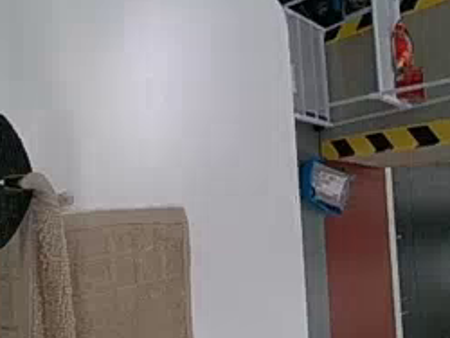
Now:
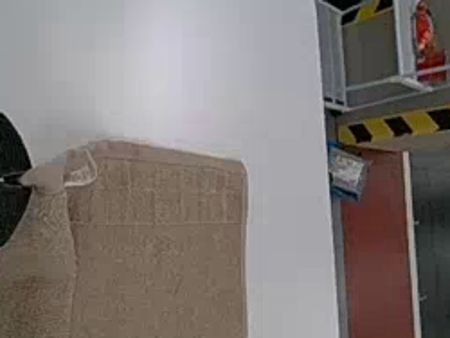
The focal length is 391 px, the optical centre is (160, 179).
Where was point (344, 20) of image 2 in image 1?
[327, 37]
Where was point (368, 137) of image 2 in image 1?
[350, 152]
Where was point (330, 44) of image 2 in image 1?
[313, 60]
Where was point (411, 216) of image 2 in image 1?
[393, 231]
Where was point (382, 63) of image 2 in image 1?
[363, 80]
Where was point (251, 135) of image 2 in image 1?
[217, 151]
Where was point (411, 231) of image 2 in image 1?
[393, 246]
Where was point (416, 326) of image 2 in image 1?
out of view
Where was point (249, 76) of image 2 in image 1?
[216, 92]
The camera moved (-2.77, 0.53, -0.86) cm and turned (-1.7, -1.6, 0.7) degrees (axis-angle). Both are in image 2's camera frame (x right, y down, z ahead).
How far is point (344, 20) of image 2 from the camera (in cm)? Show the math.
Match in image 1: (327, 37)
Lens distortion: small
Corrected for the turn = (327, 37) rotated by (1.7, 1.6, -0.7) degrees = (340, 20)
Parallax in x = 340 - 344 = -4 px, too small to triangulate
Estimated depth ≈ 208.1 cm
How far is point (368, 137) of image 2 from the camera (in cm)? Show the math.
Match in image 1: (350, 152)
Lens distortion: small
Corrected for the turn = (350, 152) rotated by (1.7, 1.6, -0.7) degrees = (364, 137)
Parallax in x = 364 - 368 = -4 px, too small to triangulate
Estimated depth ≈ 203.0 cm
